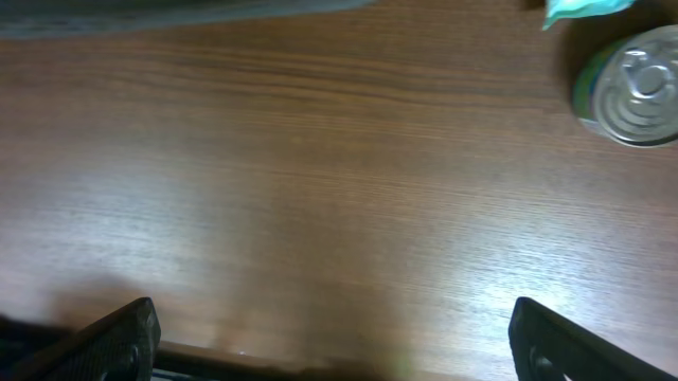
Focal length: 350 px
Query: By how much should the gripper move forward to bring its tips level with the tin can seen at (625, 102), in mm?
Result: around 161 mm
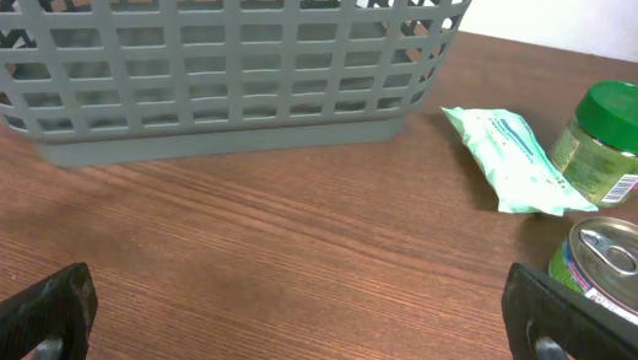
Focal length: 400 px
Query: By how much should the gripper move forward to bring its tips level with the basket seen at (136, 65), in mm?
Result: around 190 mm
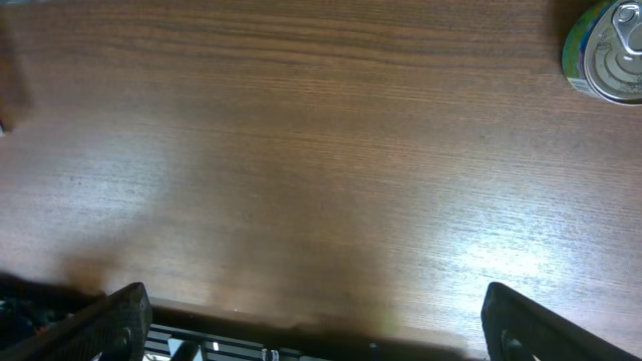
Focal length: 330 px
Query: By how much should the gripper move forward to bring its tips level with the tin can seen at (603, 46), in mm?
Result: around 158 mm
